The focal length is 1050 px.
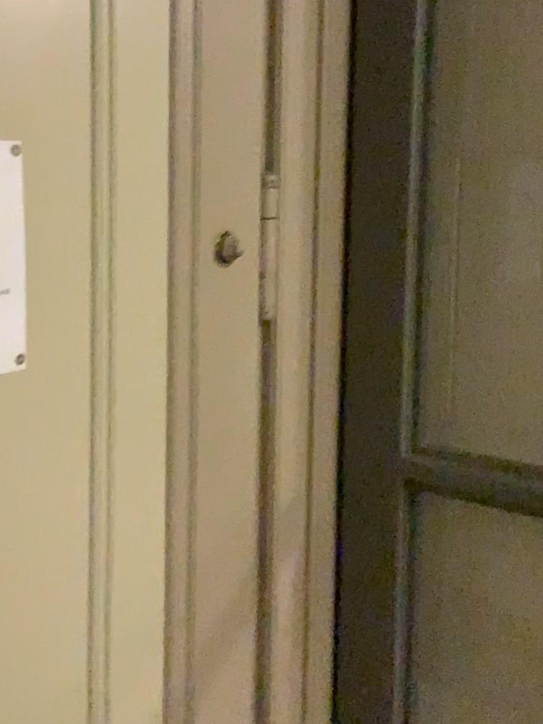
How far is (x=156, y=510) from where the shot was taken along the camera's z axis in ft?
5.18

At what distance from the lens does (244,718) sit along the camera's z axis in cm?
185

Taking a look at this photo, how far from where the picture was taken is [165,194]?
149 centimetres

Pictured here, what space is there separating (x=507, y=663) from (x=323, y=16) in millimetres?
1234

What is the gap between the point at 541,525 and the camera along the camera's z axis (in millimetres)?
1936

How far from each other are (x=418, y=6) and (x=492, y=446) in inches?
32.0

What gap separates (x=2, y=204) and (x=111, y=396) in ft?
1.06

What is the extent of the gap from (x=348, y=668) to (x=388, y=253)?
2.53 ft

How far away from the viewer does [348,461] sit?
6.27ft

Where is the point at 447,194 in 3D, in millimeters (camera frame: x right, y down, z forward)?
(314, -298, 1856)

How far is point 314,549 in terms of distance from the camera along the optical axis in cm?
192

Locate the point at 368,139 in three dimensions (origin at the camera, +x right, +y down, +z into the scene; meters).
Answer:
(0.17, -0.38, 1.80)

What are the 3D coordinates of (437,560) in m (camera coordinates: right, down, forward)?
(0.32, 0.38, 2.07)

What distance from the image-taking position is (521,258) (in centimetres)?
190

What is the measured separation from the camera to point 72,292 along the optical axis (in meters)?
1.40

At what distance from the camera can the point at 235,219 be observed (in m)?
1.65
